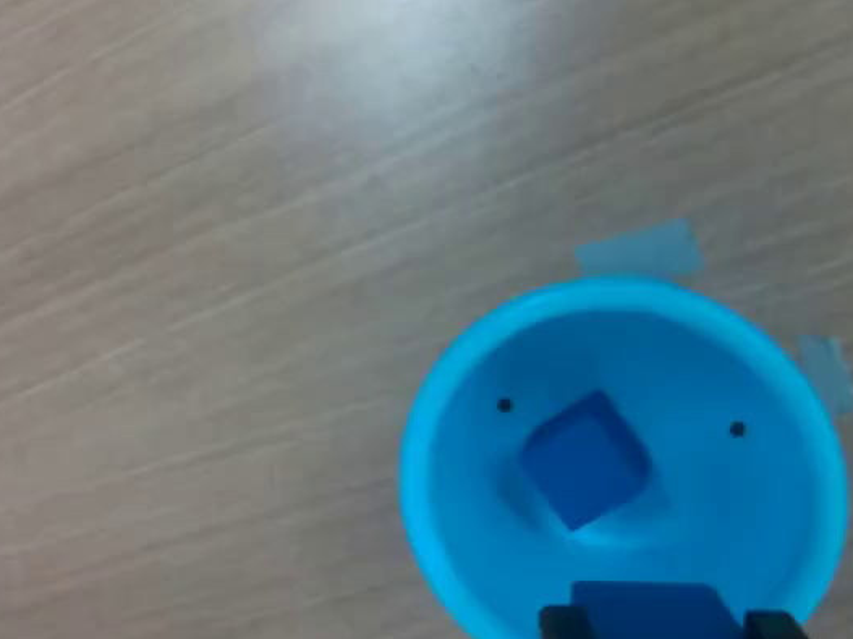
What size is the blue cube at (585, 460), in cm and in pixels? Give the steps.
Physical span ≈ 3.1 cm
Endpoints: (555, 417), (617, 506)
Span in the image = √((617 − 555)² + (506 − 417)²) = 108 px
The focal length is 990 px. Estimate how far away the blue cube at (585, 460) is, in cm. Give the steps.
Depth = focal length × physical span ÷ span in the image = 990 × 3.1 ÷ 108 = 28.4 cm
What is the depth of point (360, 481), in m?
0.315
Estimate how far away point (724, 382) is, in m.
0.280
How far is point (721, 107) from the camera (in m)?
0.275
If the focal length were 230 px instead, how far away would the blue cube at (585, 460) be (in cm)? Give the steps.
Depth = focal length × physical span ÷ span in the image = 230 × 3.1 ÷ 108 = 6.6 cm
